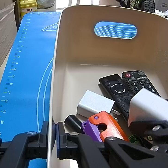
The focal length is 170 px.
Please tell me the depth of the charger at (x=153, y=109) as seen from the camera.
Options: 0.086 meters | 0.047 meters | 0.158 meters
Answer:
0.158 meters
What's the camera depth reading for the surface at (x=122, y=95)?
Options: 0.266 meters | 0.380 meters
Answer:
0.266 meters
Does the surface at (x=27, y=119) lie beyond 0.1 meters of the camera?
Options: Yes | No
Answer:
Yes
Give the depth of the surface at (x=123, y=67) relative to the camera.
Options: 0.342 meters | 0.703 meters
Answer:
0.342 meters
